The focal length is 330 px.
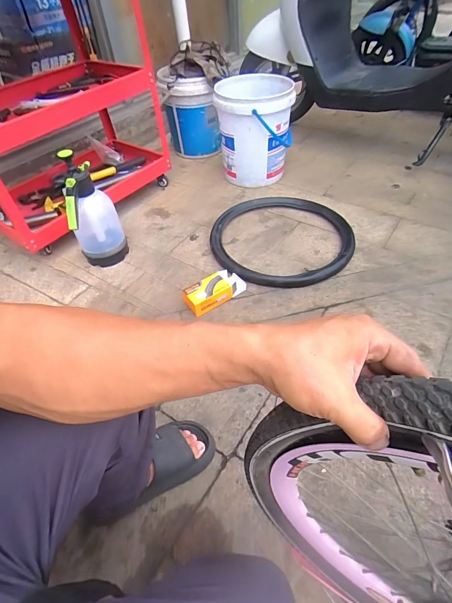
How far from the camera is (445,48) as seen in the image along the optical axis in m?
1.634

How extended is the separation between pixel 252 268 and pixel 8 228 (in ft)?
2.502

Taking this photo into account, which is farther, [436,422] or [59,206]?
[59,206]

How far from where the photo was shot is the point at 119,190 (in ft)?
4.171

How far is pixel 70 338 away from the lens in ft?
0.809

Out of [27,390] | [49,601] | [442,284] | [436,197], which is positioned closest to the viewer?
[27,390]

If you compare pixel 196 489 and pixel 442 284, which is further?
pixel 442 284

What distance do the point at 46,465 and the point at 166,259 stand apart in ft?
2.731

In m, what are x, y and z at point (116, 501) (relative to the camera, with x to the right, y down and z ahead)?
(-0.172, 0.316, 0.527)

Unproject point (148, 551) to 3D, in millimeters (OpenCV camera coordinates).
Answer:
(-130, 421, 562)

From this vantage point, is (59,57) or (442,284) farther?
(59,57)

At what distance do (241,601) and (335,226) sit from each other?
3.469ft

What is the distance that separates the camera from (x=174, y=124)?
1.469m

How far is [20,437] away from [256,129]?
1.178m

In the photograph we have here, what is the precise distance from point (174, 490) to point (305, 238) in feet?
2.709

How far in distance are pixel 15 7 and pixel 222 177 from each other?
840mm

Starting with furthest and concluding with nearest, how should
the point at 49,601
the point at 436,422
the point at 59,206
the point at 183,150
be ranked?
1. the point at 183,150
2. the point at 59,206
3. the point at 49,601
4. the point at 436,422

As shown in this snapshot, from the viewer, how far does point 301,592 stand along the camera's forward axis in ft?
1.711

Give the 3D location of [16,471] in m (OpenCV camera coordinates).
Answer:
(-0.190, 0.155, 0.304)

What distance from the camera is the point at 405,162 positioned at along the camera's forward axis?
1458 millimetres

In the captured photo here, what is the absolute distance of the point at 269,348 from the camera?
0.229 metres

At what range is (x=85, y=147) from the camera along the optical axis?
132.0cm

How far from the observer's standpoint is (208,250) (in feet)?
3.602
